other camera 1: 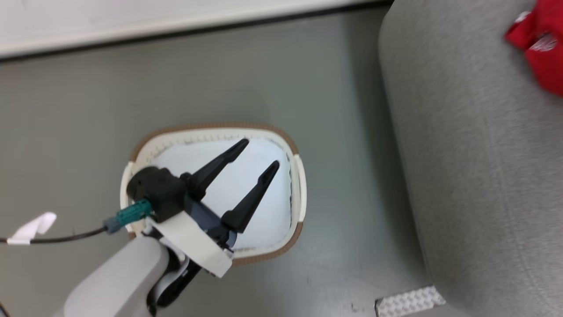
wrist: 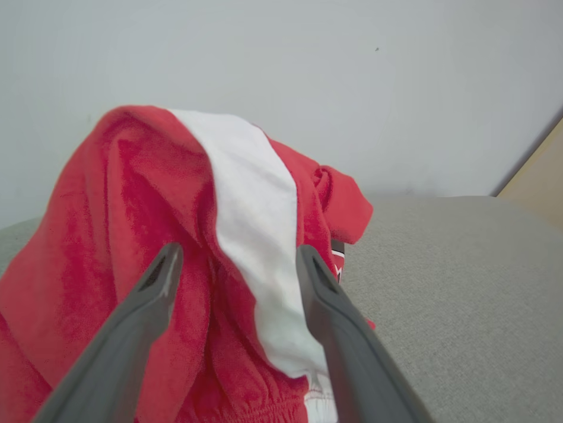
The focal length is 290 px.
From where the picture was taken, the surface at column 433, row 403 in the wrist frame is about 19 cm away.
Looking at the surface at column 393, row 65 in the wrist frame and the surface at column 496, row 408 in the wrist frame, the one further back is the surface at column 393, row 65 in the wrist frame.
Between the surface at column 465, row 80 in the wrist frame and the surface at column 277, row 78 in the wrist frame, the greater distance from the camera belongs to the surface at column 465, row 80 in the wrist frame.
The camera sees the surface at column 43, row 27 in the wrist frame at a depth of 25 cm.
